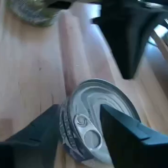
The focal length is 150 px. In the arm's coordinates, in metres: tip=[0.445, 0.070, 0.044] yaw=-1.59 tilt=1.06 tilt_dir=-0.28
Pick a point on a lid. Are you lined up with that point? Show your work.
Lid: pixel (95, 116)
Where the gripper would land, going straight down: (68, 122)
Error right in the image ≈ 0.029 m
Error up in the image ≈ 0.012 m
Image right, in the arm's axes = (cos(yaw), sin(yaw)) = (cos(-1.59), sin(-1.59)) = (-0.019, -1.000)
Image up, in the arm's axes = (-sin(yaw), cos(yaw)) = (1.000, -0.019)
Move = error right × image right + error up × image up = 0.029 × (-0.019, -1.000) + 0.012 × (1.000, -0.019) = (0.011, -0.029) m
New position = tip + move = (0.445, 0.070) + (0.011, -0.029) = (0.456, 0.041) m
Distance to move = √(0.011² + (-0.029)²) = 0.031 m
Lined up (within 0.02 m)? 0.031 ≥ 0.02, so no
